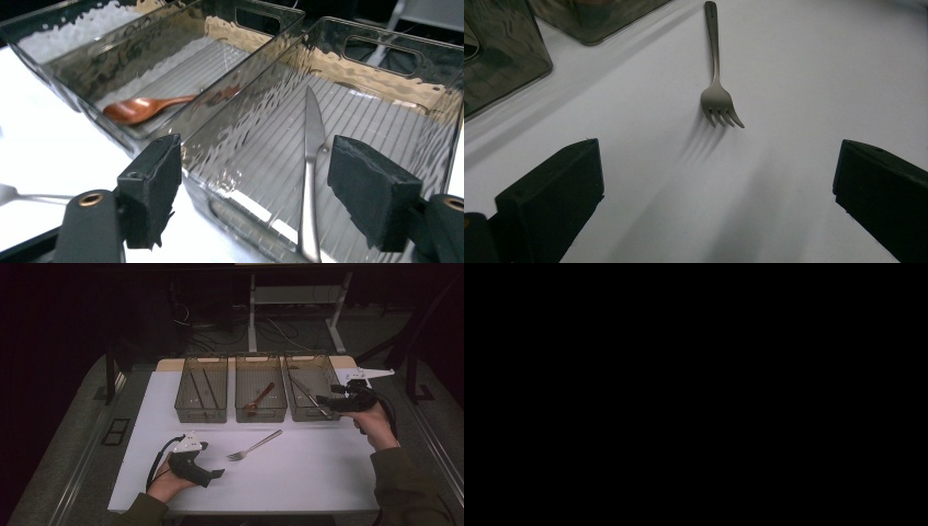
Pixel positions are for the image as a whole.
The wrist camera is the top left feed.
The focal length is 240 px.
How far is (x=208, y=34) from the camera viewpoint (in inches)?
15.52

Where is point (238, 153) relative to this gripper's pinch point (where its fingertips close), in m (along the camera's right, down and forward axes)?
(-0.002, 0.016, 0.142)

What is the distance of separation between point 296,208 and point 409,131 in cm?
16.2

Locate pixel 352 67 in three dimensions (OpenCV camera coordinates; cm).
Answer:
(15.5, -8.2, 30.3)

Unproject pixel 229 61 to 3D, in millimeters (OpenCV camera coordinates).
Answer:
(-4, -107, 368)

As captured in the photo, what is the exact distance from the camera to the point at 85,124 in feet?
0.992

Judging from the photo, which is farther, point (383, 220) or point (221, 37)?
point (221, 37)

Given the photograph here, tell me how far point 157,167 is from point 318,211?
18.0 centimetres

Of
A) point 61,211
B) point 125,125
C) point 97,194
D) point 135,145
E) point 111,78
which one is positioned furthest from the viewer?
point 111,78

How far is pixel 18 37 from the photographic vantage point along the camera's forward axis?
1.137 feet

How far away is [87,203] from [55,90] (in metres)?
0.319

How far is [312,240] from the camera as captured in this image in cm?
18.9

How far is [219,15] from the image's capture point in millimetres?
384

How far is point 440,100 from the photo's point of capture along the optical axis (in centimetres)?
25.3

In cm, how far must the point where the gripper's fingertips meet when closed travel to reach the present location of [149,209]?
5.9

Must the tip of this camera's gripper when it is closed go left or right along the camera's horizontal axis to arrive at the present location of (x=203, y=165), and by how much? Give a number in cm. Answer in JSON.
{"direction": "left", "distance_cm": 3.4}

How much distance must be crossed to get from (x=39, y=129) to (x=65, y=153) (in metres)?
0.068

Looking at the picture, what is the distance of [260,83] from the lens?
0.773 feet

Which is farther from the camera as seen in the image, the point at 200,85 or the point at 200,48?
the point at 200,48

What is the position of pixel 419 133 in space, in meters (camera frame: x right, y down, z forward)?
(0.204, 0.003, 0.256)

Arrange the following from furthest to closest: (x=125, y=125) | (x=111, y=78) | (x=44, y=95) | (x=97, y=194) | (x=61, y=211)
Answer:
(x=44, y=95)
(x=111, y=78)
(x=125, y=125)
(x=61, y=211)
(x=97, y=194)

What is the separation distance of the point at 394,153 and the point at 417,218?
0.710 feet

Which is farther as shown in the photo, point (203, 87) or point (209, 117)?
point (203, 87)

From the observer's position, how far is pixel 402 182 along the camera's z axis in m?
0.063

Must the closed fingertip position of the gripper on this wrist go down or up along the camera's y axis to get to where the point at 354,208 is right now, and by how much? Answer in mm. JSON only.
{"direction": "down", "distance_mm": 20}

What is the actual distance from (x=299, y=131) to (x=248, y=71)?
0.286 ft

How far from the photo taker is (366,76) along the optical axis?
299 mm
